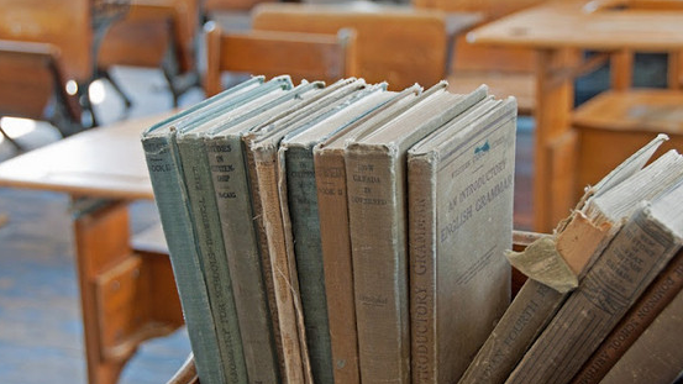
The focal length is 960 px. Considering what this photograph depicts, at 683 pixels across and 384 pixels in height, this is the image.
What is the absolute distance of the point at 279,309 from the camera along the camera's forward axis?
0.84 m

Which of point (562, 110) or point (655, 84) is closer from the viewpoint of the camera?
point (562, 110)

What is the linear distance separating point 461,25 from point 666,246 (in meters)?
2.87

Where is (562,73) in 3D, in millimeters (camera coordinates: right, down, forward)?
(691, -370, 2995)

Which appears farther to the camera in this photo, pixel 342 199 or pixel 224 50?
pixel 224 50

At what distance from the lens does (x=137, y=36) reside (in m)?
5.25

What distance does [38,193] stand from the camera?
14.4 feet

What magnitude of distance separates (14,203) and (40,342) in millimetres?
1456

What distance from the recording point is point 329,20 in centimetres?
292

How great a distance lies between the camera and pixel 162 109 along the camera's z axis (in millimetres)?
5684

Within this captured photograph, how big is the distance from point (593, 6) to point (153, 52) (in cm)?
274

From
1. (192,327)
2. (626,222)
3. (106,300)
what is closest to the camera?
(626,222)

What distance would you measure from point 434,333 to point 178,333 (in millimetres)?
2325

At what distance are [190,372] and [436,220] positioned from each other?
0.32 meters

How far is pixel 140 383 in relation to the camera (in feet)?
8.83

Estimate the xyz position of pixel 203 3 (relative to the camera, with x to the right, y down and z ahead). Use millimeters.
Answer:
(-843, -1151, 5879)

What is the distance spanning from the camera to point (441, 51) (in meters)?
2.84

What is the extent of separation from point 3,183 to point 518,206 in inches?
93.3

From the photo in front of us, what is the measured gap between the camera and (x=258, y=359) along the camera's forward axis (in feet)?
2.88

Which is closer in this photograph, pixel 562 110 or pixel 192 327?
pixel 192 327

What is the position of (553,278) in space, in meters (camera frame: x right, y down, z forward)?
(0.16, 0.06, 0.72)

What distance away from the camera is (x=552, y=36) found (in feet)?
8.90

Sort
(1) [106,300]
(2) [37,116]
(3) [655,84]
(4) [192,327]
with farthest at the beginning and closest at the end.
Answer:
(3) [655,84] → (2) [37,116] → (1) [106,300] → (4) [192,327]
